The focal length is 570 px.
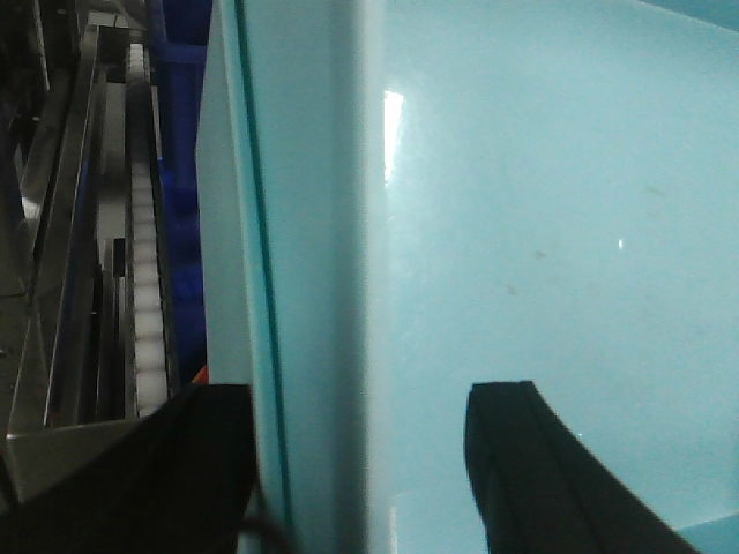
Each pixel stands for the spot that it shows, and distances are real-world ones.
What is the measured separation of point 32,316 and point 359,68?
40.2cm

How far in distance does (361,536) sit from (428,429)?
0.124m

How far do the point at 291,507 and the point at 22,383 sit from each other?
12.90 inches

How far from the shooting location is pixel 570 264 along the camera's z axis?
22.8 cm

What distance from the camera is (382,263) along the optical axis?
3.44 inches

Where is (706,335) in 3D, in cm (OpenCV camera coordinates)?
(15.5, 3.7, 25.6)

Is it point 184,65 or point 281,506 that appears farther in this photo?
point 184,65

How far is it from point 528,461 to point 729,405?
0.238 metres

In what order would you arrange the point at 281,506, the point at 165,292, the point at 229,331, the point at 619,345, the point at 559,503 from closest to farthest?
the point at 559,503, the point at 281,506, the point at 229,331, the point at 619,345, the point at 165,292

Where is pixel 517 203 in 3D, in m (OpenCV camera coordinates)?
(0.061, -0.018, 0.217)

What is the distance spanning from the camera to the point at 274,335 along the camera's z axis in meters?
0.112

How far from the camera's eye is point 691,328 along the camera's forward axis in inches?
9.92

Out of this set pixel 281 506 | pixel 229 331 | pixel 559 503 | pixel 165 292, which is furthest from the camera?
pixel 165 292

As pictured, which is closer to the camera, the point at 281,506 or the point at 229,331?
the point at 281,506

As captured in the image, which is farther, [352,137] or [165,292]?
[165,292]

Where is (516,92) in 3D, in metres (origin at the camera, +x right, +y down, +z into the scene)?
(0.060, -0.059, 0.213)

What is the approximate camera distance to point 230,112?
131mm

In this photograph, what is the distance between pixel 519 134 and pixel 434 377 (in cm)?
9.6

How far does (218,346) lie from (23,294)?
27.8cm

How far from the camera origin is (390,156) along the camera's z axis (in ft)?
0.638

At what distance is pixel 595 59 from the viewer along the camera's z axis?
8.97 inches

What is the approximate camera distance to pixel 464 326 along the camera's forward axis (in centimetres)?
20.9

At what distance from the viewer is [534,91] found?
0.217 meters
